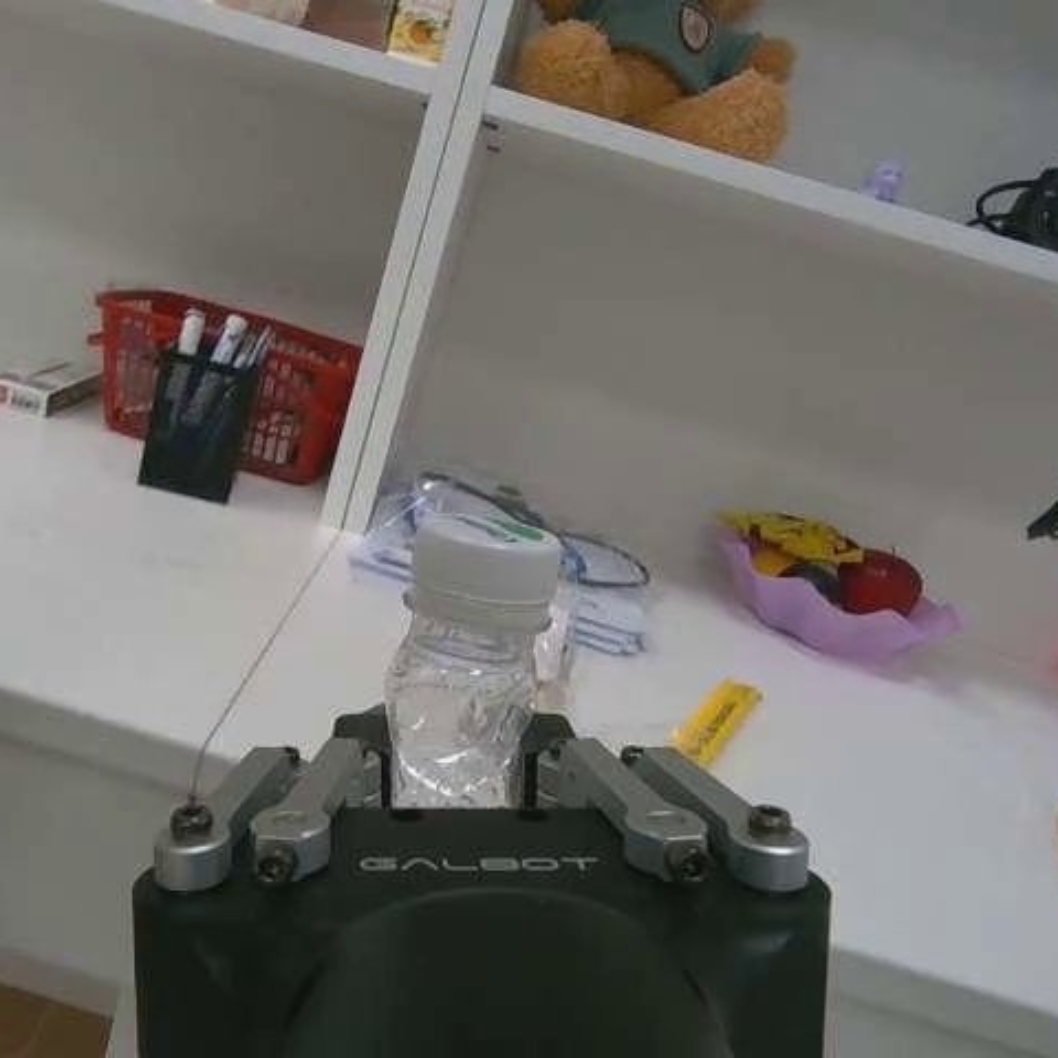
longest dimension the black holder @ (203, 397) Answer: 10.1 cm.
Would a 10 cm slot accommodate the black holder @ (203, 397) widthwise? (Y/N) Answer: Y.
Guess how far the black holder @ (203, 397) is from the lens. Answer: 65.4 cm.
